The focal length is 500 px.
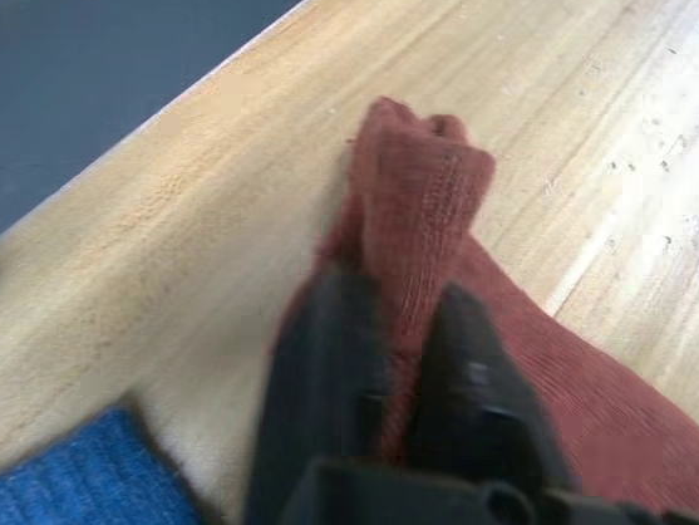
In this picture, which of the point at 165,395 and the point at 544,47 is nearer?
the point at 165,395

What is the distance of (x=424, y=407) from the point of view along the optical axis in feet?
0.223

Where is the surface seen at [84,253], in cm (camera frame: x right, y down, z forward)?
(-7.5, -0.3, 13.9)

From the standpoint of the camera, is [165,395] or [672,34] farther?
[672,34]

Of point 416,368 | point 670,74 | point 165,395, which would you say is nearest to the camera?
point 416,368

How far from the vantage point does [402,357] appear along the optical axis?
0.070 metres

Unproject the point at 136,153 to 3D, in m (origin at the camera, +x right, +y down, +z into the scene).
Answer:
(-0.066, -0.033, 0.151)

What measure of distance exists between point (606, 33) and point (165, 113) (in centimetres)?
16.0

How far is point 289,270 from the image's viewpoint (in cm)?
14.2

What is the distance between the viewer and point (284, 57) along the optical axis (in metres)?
0.168

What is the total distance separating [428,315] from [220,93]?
4.76 inches

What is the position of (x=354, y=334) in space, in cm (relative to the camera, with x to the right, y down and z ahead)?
(0.1, 0.9, 6.5)

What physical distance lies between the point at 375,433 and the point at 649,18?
19.9 centimetres

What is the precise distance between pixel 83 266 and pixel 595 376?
0.135 meters

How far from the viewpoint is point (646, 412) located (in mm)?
109

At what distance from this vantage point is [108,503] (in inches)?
3.97

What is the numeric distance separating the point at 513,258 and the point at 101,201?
4.89 inches

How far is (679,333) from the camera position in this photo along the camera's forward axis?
0.483 ft

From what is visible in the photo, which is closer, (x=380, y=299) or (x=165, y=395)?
(x=380, y=299)

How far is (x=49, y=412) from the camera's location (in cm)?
12.1

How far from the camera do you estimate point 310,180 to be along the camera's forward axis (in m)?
0.153

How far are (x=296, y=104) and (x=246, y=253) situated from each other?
0.054 meters

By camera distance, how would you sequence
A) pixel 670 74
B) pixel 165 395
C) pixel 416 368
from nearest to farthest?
pixel 416 368 < pixel 165 395 < pixel 670 74
